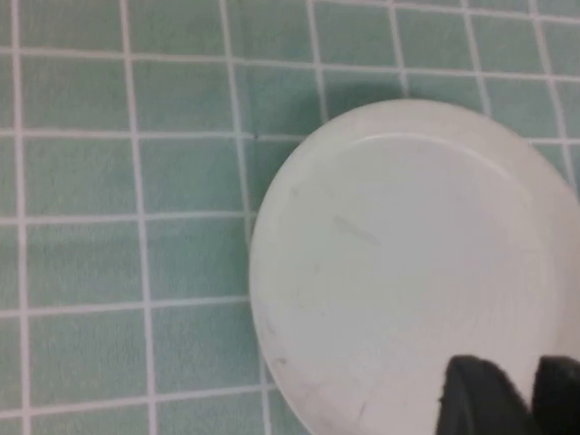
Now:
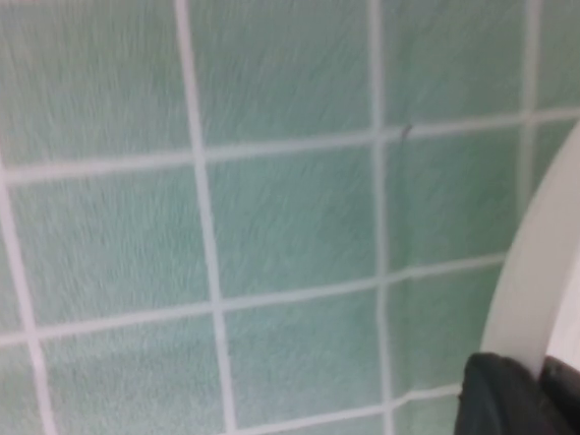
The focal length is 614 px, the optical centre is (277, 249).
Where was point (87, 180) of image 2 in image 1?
[69, 137]
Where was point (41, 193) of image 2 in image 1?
[37, 142]
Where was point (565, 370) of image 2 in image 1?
on the gripper
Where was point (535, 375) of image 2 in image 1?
on the gripper
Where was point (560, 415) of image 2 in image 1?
on the gripper
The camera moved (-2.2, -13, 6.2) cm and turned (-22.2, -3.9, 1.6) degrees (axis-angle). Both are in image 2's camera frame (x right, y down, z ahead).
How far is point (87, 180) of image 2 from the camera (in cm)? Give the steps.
Match in image 1: (69, 137)
Lens distortion: small
With the camera's turn undone = (69, 137) rotated by (22.2, 3.9, -1.6) degrees = (79, -130)
Disparity in y = -130 - 180 = -310 px
Pixels from centre = -130 - 249 = -379 px
Depth = (focal length * move down - pixels from centre * move ahead) / disparity = (614 * (-13) - (-379) * 6.2) / (-310) = (-7982 - (-2349.8)) / (-310) = -5632.2 / (-310) = 18.2 cm
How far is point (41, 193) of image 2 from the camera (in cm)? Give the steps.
Match in image 1: (37, 142)
Lens distortion: small
With the camera's turn undone = (37, 142) rotated by (22.2, 3.9, -1.6) degrees = (44, -121)
Disparity in y = -121 - 193 = -314 px
Pixels from centre = -121 - 249 = -370 px
Depth = (focal length * move down - pixels from centre * move ahead) / disparity = (614 * (-13) - (-370) * 6.2) / (-314) = (-7982 - (-2294)) / (-314) = -5688 / (-314) = 18.1 cm
